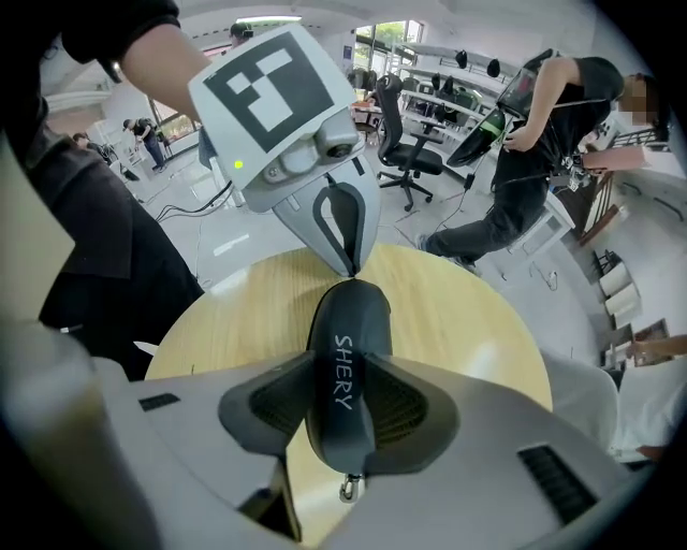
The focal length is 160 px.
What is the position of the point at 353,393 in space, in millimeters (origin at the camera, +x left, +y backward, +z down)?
(-9, -106, 90)

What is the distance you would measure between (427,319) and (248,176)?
0.220 metres

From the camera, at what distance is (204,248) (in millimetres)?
1137

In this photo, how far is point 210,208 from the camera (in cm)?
136.3

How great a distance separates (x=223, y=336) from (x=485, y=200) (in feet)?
10.367

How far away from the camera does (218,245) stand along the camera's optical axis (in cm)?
116.0

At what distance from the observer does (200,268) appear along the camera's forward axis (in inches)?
41.41

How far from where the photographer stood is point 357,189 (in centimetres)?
13.6

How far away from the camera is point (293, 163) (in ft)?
0.335

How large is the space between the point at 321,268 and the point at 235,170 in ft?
0.483

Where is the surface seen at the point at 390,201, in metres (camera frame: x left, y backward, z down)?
(-0.506, -1.561, -0.751)

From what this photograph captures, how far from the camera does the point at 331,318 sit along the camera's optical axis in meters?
0.119

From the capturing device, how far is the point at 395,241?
1.296 meters

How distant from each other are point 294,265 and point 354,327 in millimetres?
127

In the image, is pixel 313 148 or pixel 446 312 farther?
pixel 446 312

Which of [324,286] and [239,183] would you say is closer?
[239,183]

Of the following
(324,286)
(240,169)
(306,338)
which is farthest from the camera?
(324,286)
